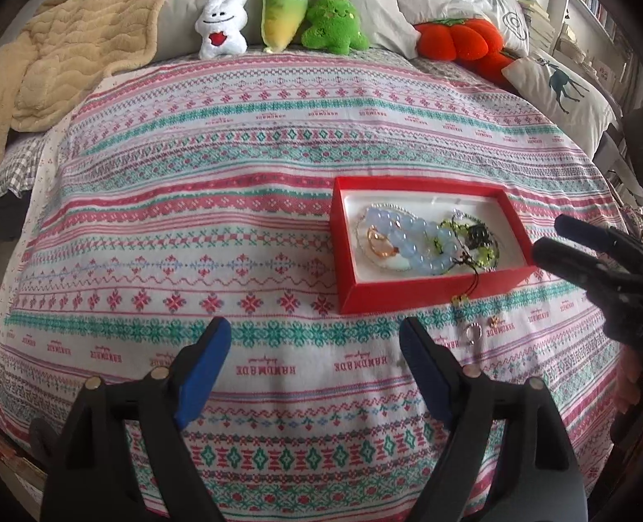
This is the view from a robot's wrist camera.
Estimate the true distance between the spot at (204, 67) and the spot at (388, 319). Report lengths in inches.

Approx. 18 inches.

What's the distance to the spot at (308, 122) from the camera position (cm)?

Approx. 28 centimetres.

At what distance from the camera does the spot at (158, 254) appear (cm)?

Approx. 18 centimetres.

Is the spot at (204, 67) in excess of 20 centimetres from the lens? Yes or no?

Yes.

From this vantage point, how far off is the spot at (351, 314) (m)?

Approx. 0.19 metres.

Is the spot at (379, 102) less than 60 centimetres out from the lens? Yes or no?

Yes.

